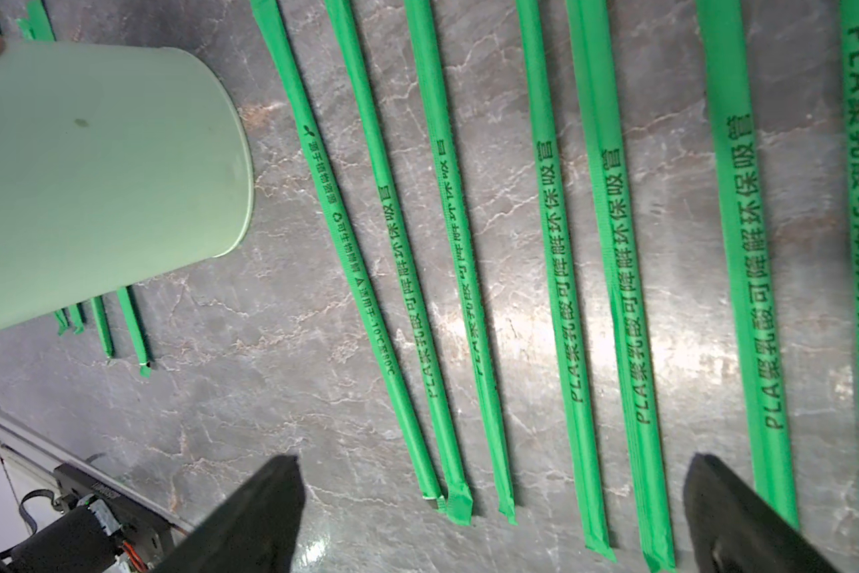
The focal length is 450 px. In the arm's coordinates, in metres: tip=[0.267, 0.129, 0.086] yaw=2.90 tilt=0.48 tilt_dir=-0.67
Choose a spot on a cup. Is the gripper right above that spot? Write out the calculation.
Cup: pixel (20, 202)
Spot straight below the gripper: (581, 330)
Gap right in the picture: about -0.174 m
Gap up in the picture: about 0.041 m
Picture right, in the arm's axes = (cos(yaw), sin(yaw)) = (cos(2.90), sin(2.90)) = (-0.971, 0.239)
Picture up, in the arm's axes = (-sin(yaw), cos(yaw)) = (-0.239, -0.971)
Move = gap right * picture right + gap up * picture up = -0.174 * (-0.971, 0.239) + 0.041 * (-0.239, -0.971) = (0.159, -0.081) m
Target = tip + move = (0.267, 0.129) + (0.159, -0.081) = (0.426, 0.048) m
Distance to move = sqrt(0.159^2 + (-0.081)^2) = 0.178 m
Lined up (within 0.02 m)? 0.178 >= 0.02, so no
